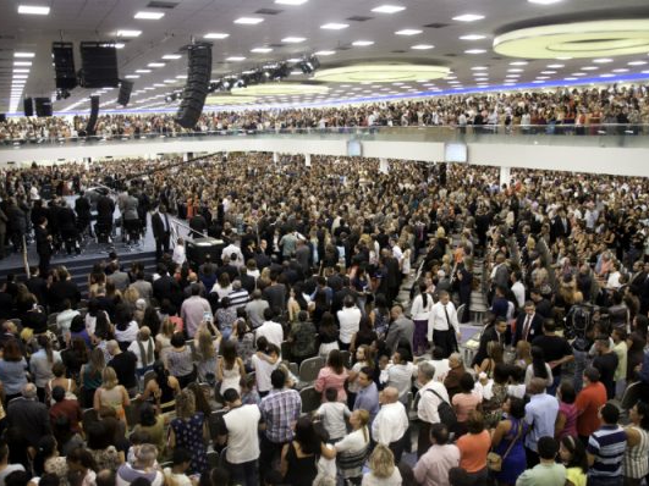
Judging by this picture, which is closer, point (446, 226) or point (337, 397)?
point (337, 397)

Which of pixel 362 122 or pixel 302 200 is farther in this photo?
pixel 362 122

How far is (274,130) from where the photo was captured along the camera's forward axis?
37.2m

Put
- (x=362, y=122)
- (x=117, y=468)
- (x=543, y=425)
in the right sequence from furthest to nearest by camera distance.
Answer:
(x=362, y=122)
(x=543, y=425)
(x=117, y=468)

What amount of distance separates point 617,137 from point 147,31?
42.7 feet

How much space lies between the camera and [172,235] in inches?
637

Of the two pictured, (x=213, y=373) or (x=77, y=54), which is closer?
(x=213, y=373)

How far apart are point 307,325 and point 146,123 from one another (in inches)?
1551

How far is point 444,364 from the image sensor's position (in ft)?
21.4

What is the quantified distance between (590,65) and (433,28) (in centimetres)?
1153

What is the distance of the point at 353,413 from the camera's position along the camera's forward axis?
191 inches

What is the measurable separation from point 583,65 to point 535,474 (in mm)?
21913

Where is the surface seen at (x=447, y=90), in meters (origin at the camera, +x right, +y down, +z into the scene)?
(7.76, -9.57, 36.97)

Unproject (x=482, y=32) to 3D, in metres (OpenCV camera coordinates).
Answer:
(4.01, -5.37, 14.98)

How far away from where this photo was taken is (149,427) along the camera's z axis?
16.5 ft

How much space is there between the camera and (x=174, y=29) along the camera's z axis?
532 inches

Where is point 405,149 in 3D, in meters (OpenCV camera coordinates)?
(3.59, -4.17, 26.19)

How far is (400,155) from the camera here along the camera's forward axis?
26698mm

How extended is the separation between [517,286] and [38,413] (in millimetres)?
7353

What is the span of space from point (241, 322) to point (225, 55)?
13541 millimetres

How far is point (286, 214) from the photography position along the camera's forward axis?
16532 millimetres

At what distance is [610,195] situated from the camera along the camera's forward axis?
2161 cm

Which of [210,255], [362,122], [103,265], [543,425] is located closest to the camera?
[543,425]
